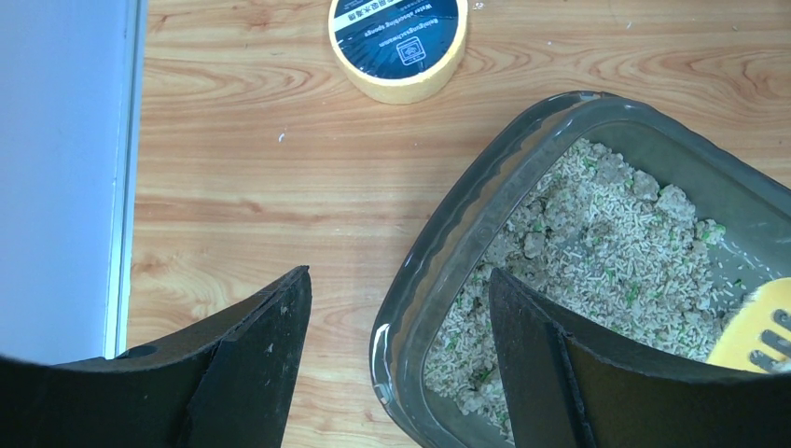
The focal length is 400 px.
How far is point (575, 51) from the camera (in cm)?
32.6
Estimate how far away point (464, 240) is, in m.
0.210
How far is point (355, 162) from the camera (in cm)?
33.7
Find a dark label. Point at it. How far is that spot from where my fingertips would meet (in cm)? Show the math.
Where the fingertips would meet: pixel (398, 275), depth ≈ 14.9 cm
Dark label: pixel (394, 33), depth ≈ 29.9 cm
Ahead = object depth − fingertip depth = 29.9 − 14.9 = 15.0 cm
Right of the fingertips ≈ -0.5 cm
Down from the fingertips ≈ -16.3 cm
Total distance = √(ahead² + right² + down²) = √(15.0² + (-0.5)² + (-16.3)²) = 22.2 cm
